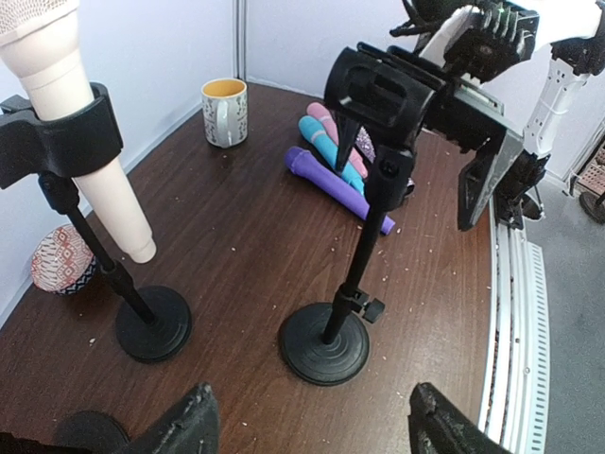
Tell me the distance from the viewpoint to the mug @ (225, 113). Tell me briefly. Relative to the camera, the mug @ (225, 113) sits at a depth of 52.5 centimetres.
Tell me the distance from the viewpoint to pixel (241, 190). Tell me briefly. Relative to the camera, pixel (241, 190) sits at a depth of 54.9 centimetres.
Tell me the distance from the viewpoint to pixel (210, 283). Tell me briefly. Relative to the camera, pixel (210, 283) sits at a depth of 43.1 centimetres.
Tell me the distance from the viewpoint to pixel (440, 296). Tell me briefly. Relative to the camera, pixel (440, 296) sits at a depth of 45.5 centimetres.
